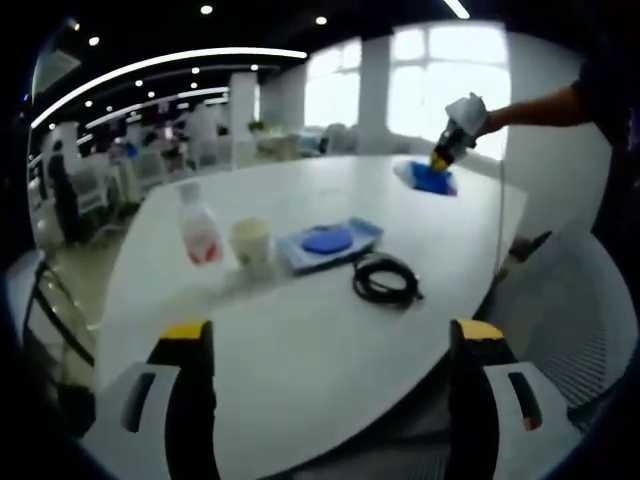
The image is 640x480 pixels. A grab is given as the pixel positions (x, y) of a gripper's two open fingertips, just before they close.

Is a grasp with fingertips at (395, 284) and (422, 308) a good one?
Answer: Yes

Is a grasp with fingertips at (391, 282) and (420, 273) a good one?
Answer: Yes

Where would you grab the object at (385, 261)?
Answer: [[392, 279], [419, 275]]

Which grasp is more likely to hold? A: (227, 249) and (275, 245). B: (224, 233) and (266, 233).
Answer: A

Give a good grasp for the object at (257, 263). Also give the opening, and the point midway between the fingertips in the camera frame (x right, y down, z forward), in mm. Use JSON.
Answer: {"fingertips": [[226, 249], [276, 240]], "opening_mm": 88, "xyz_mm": [-128, 16, 337]}

